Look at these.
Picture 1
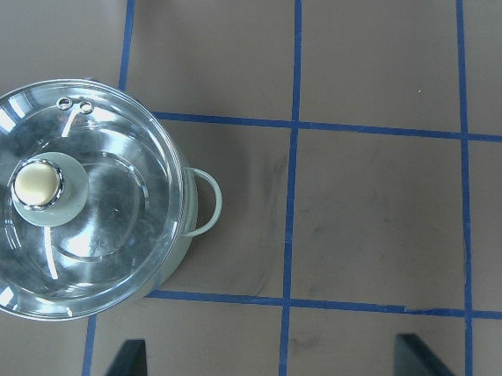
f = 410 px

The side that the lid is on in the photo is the left.
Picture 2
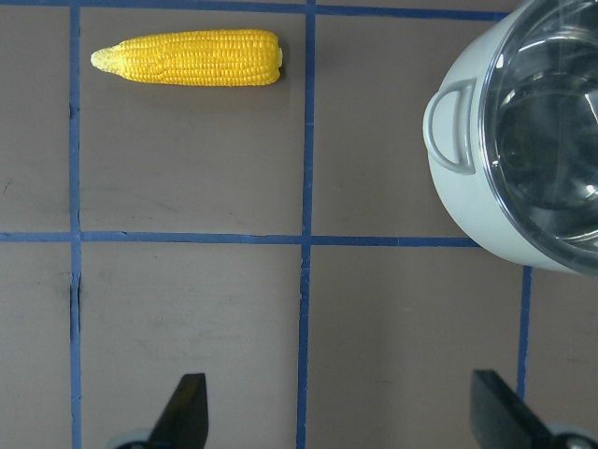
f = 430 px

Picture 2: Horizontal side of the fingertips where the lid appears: right
